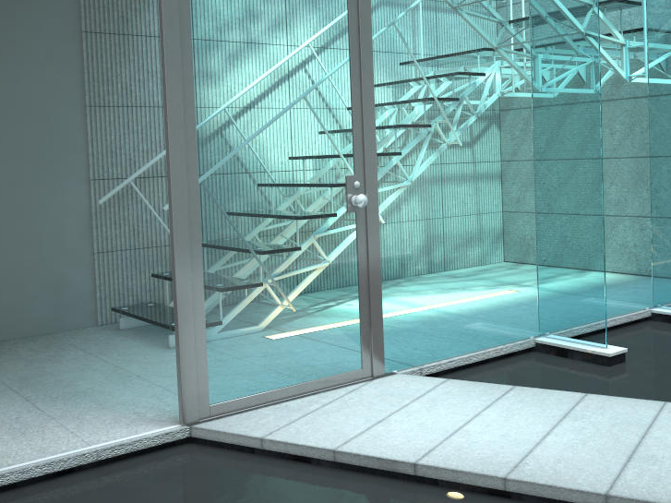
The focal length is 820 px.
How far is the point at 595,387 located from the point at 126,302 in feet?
8.84

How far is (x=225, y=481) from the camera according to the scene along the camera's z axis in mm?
2467

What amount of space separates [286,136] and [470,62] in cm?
100

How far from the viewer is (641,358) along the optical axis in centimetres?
358

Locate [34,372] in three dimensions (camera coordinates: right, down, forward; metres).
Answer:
(-1.30, 0.52, 3.66)

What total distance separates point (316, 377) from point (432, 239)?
764 millimetres

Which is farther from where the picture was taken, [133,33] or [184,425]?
[133,33]

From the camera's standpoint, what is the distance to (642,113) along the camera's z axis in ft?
13.9

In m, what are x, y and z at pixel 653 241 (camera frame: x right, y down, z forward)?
(1.72, -0.05, 4.34)

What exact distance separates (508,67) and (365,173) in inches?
37.5

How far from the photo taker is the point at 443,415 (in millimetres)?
2757

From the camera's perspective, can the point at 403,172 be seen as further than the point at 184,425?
Yes

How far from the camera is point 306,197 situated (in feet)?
9.97

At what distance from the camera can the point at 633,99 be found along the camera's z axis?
4.18m

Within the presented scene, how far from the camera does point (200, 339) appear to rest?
9.28ft

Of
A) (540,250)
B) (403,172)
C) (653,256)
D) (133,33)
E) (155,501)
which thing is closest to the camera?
(155,501)

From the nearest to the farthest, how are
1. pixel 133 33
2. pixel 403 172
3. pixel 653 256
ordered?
pixel 403 172 → pixel 653 256 → pixel 133 33

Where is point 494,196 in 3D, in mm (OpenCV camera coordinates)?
(709, -247, 3612)

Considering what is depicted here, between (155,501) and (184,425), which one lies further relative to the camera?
(184,425)

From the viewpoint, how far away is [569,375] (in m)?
3.38

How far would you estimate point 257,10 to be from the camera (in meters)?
2.86

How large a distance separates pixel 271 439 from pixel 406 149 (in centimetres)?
130

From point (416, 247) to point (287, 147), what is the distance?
74 cm
